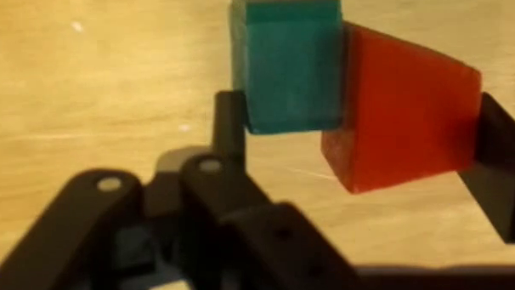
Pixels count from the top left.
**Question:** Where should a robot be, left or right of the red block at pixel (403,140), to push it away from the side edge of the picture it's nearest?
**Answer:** right

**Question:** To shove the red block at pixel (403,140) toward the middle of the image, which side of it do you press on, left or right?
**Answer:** right

